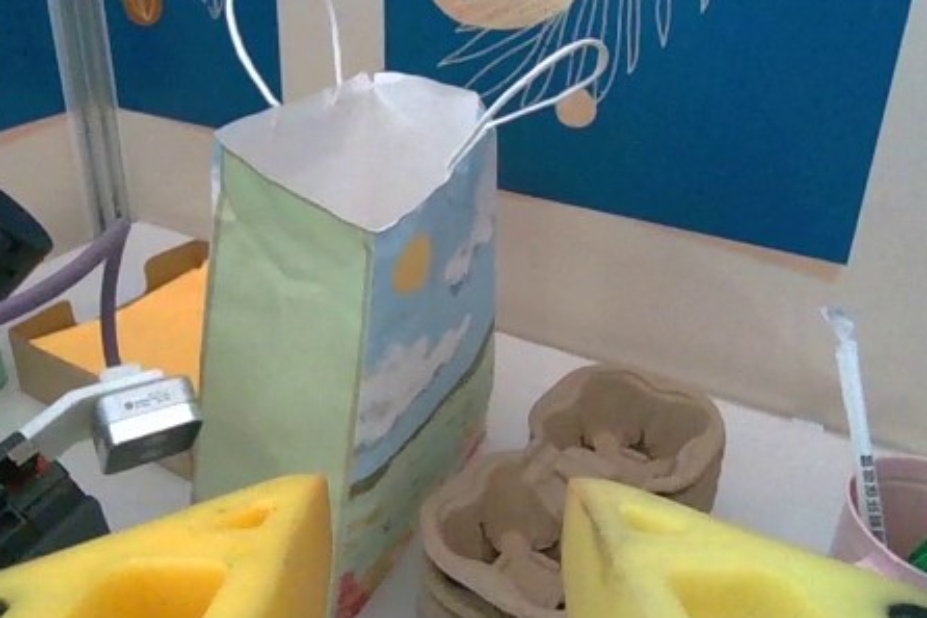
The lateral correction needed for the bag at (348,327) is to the left.
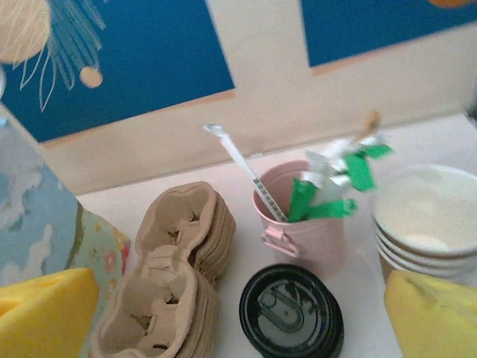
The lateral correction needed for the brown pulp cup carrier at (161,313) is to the left.
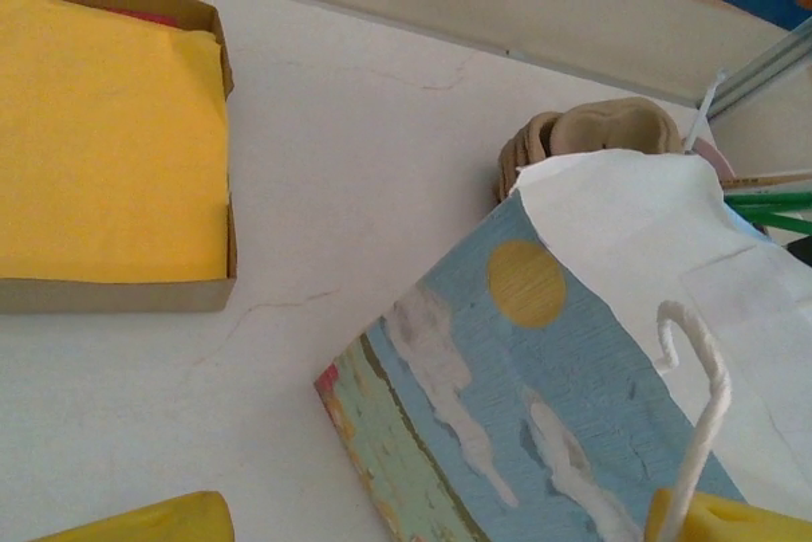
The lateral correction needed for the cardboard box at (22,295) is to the left.
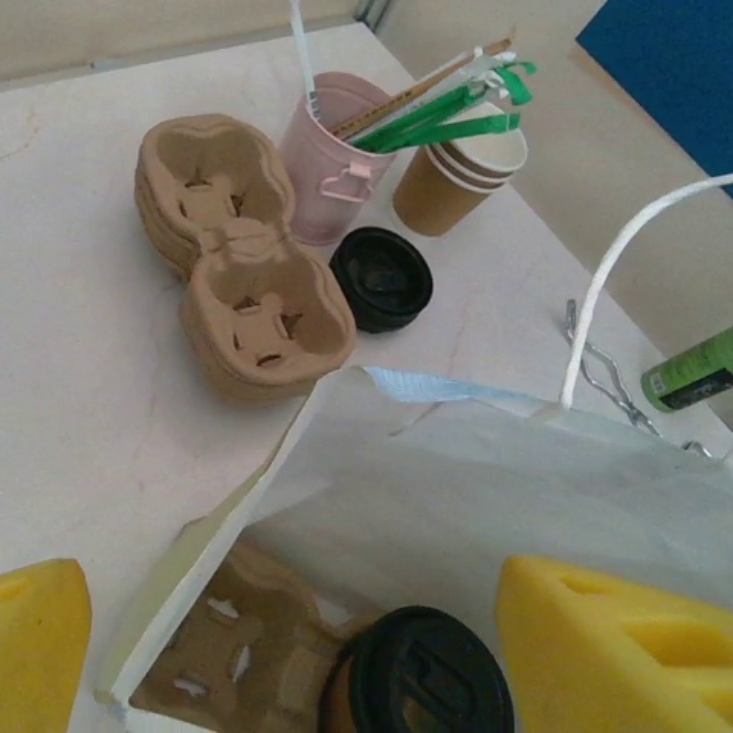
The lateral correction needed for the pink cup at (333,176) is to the right.
